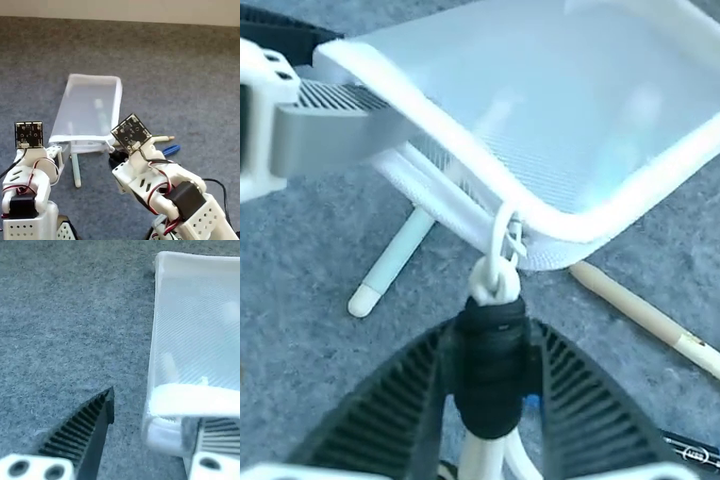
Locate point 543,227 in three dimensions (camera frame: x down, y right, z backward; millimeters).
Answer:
(-4, 19, -145)

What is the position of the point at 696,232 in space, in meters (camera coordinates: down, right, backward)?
(-0.004, 0.116, -0.249)

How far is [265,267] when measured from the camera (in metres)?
0.256

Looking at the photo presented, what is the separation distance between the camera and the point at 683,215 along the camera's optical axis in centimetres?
25.3

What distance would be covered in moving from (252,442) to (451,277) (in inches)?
4.60

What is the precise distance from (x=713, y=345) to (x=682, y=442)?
0.050 metres

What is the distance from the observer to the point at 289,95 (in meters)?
0.130

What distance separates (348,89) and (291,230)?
12.7 centimetres

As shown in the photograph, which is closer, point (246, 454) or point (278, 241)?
point (246, 454)

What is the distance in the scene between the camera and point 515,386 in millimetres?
118

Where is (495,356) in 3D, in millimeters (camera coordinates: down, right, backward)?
(28, 4, -115)

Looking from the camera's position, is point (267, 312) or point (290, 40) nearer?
point (290, 40)

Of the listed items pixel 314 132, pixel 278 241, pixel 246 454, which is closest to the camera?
pixel 314 132

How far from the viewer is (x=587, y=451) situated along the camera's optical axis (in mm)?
82

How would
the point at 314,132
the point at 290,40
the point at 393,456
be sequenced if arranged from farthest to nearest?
the point at 290,40, the point at 314,132, the point at 393,456

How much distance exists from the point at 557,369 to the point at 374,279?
15.3 centimetres

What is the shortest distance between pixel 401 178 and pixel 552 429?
104mm

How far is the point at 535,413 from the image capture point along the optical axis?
22.2 centimetres

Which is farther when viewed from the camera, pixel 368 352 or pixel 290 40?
pixel 368 352

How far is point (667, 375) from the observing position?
226 mm

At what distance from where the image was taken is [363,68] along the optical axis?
169 millimetres

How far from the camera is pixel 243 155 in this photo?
0.139m

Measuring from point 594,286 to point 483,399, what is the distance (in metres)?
0.132
